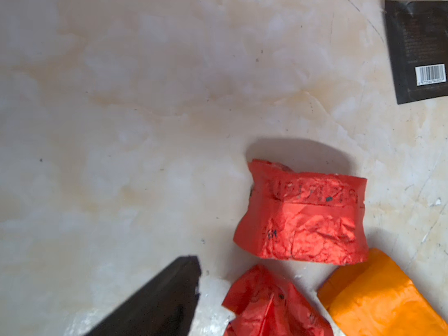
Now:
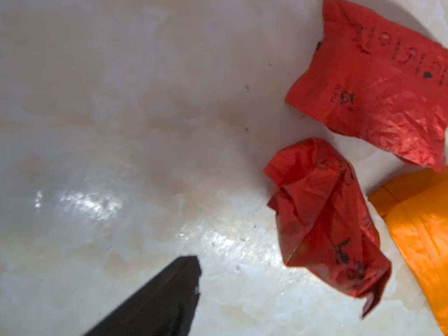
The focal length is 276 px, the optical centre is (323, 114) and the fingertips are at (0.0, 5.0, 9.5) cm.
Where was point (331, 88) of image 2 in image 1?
[260, 230]
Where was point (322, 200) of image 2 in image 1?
[259, 324]
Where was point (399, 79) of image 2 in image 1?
[306, 210]
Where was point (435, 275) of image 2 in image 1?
out of view
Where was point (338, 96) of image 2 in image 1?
[266, 234]
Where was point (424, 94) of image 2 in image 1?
[329, 213]
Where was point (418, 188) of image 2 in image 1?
[352, 276]
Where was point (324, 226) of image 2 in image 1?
out of view
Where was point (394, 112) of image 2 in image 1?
[309, 234]
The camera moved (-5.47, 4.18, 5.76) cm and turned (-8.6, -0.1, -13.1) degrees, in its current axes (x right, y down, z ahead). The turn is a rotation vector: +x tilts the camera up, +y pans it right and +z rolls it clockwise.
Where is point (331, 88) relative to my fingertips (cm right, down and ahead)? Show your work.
Match in image 1: (260, 230)
Lens distortion: small
Without the rotation = (260, 230) rotated by (8.6, 0.1, 13.1) degrees = (244, 168)
Shift in x = 244 - 331 = -87 px
Pixels from centre = 244 - 323 = -79 px
Depth = (focal length * move right - pixels from centre * move ahead) / shift = (276 * (-5.47) - (-79) * 5.76) / (-87) = (-1509.72 - (-455.04)) / (-87) = -1054.68 / (-87) = 12.1 cm
Right of the camera = (x - centre x) * depth / focal length = (331 - 323) * 12.1 / 276 = 0.4 cm
Down from the camera = (y - centre y) * depth / focal length = (88 - 114) * 12.1 / 276 = -1.1 cm
Offset = (right, down, depth) - fingertips = (0.4, -1.1, 12.1) - (0.0, 5.0, 9.5) = (0.4, -6.1, 2.6) cm
Is that point where the fingertips would close? no
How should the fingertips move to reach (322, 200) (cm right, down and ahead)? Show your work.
Match in image 1: (259, 324)
Lens distortion: small
Without the rotation = (259, 324) rotated by (8.6, 0.1, 13.1) degrees = (228, 248)
Shift in x = 228 - 322 = -94 px
Pixels from centre = 228 - 323 = -95 px
Depth = (focal length * move right - pixels from centre * move ahead) / shift = (276 * (-5.47) - (-95) * 5.76) / (-94) = (-1509.72 - (-547.2)) / (-94) = -962.52 / (-94) = 10.2 cm
Right of the camera ~ 0.0 cm
Down from the camera ~ 3.0 cm
Offset = (right, down, depth) - fingertips = (0.0, 3.0, 10.2) - (0.0, 5.0, 9.5) = (0.0, -2.0, 0.7) cm
Is that point where the fingertips would close? no
